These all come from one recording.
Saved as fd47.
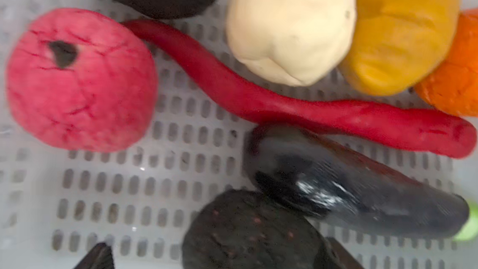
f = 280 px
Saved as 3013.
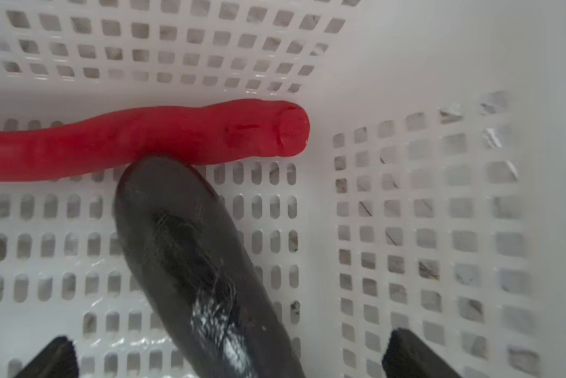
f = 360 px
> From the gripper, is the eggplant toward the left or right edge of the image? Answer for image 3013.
left
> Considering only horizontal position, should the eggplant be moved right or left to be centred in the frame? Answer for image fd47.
left
